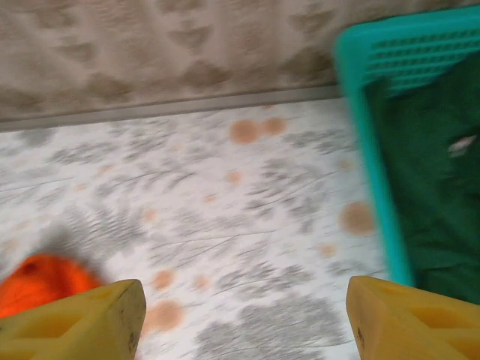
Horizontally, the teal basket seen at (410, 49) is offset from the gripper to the right.
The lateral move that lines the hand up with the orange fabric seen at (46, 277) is 21cm left.
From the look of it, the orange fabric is 31cm from the camera.
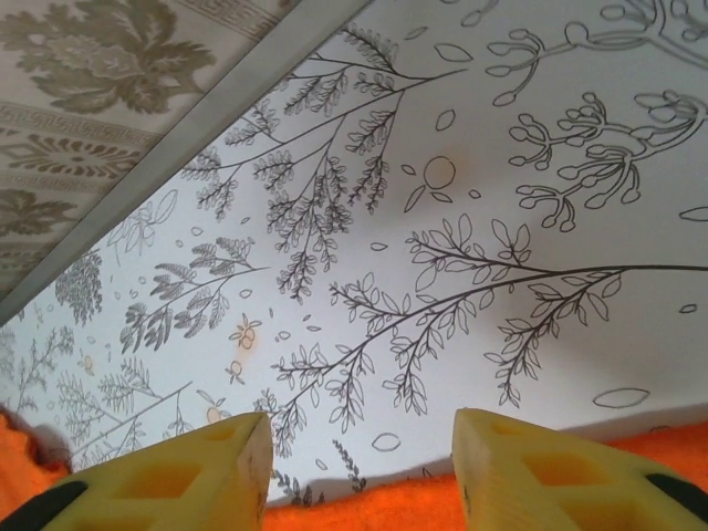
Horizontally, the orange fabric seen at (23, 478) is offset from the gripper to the left.
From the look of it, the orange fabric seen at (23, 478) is 29cm from the camera.
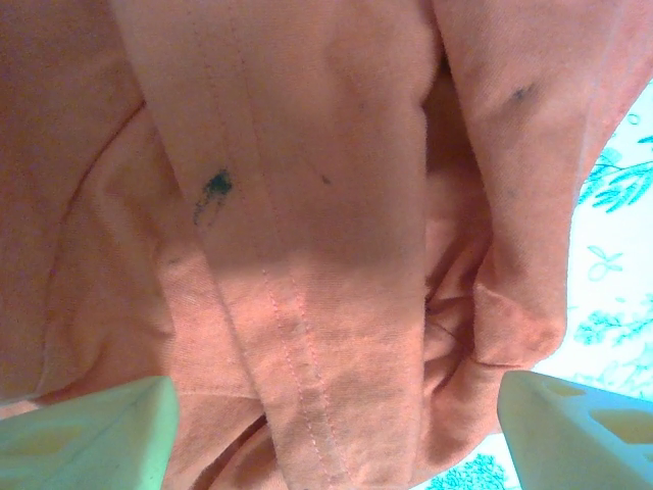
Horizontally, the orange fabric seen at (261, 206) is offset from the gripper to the left.
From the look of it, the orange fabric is 10cm from the camera.
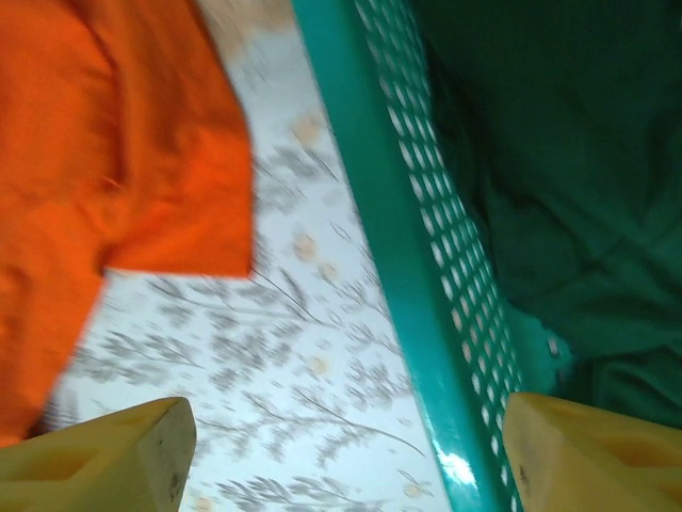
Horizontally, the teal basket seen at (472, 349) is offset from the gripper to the right.
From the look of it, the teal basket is 13cm from the camera.
